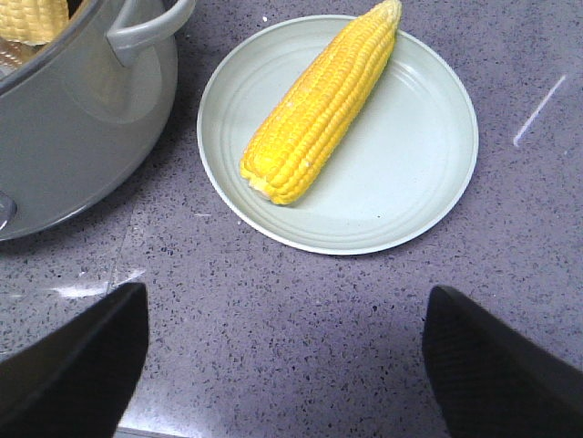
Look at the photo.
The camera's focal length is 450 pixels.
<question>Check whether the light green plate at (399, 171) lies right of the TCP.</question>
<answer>yep</answer>
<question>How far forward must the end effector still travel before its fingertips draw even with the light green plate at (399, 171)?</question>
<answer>21.0 cm</answer>
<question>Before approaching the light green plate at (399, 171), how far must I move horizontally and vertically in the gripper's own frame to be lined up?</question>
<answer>right: 7.9 cm, down: 2.3 cm</answer>
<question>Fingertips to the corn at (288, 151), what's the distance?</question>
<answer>17.9 cm</answer>
